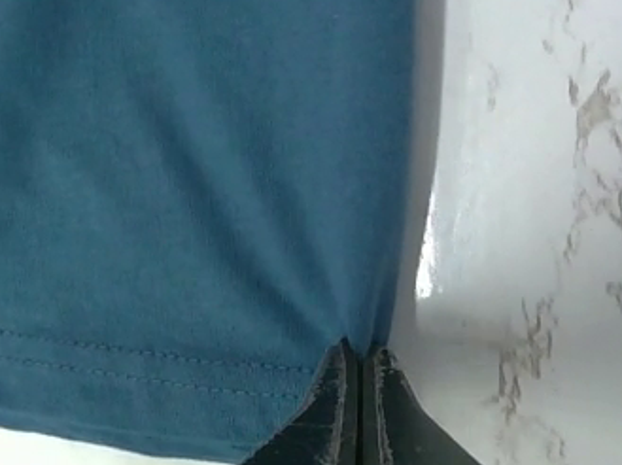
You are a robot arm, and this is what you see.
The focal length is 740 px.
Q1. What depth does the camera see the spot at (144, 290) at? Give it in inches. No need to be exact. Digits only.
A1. 7

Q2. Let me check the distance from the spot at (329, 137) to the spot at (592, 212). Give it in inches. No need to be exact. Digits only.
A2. 2

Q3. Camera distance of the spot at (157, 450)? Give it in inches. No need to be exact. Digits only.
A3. 7

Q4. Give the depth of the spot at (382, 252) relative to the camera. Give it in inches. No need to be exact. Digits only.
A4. 6

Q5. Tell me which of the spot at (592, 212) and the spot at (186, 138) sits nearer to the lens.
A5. spot at (592, 212)

